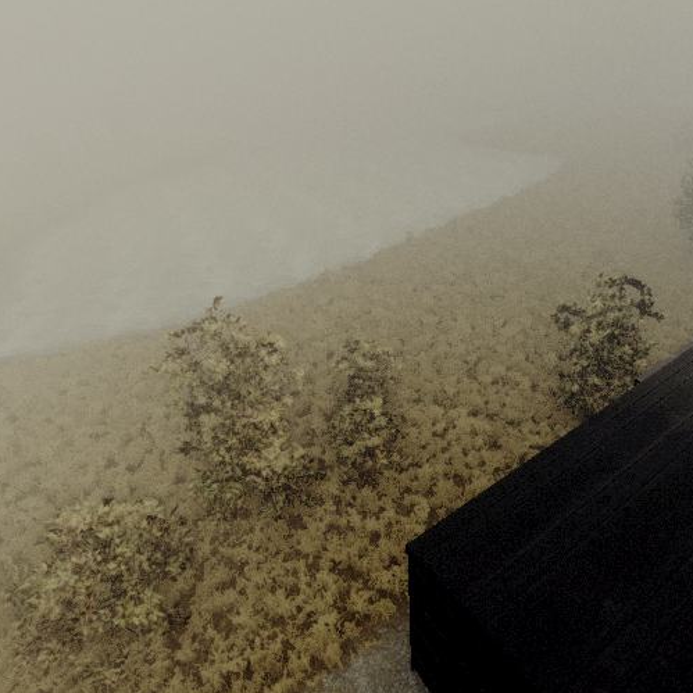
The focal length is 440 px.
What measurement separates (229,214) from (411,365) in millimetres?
27150

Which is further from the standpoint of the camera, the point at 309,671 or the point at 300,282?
the point at 300,282

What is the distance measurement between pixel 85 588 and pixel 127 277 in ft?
78.0

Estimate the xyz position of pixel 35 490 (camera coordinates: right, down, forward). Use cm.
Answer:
(-969, 449, 1464)

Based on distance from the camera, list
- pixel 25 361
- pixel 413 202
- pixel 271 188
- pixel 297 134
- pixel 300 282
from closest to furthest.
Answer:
1. pixel 25 361
2. pixel 300 282
3. pixel 413 202
4. pixel 271 188
5. pixel 297 134

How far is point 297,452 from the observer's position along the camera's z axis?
12.1 m

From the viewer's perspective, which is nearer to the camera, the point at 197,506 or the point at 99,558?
the point at 99,558

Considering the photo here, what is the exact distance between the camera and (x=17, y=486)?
14.5 metres

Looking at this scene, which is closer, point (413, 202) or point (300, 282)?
point (300, 282)

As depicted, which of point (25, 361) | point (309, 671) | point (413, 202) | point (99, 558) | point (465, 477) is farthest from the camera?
point (413, 202)

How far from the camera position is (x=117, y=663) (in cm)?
1034

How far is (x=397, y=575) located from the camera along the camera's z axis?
10.6 meters

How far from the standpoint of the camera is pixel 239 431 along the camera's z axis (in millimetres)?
11400

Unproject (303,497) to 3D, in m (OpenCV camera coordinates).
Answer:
(-1.16, 4.15, 12.49)

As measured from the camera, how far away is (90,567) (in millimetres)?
8850

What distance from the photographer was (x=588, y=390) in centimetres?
1244

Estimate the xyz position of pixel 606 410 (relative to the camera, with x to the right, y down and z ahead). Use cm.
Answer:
(450, 110, 751)

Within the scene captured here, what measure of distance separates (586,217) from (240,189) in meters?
32.4
